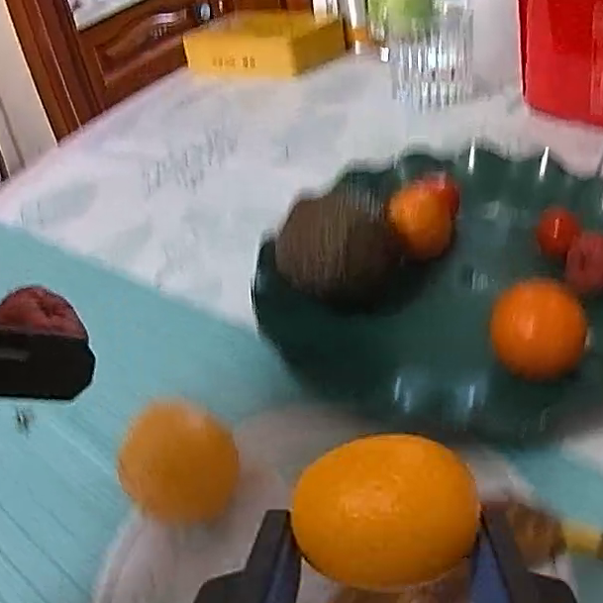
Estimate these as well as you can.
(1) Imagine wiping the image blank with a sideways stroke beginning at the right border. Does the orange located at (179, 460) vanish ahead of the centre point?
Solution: No.
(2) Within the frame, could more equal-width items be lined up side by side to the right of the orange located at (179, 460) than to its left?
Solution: Yes.
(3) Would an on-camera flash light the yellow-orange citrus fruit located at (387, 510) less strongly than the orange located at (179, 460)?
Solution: No.
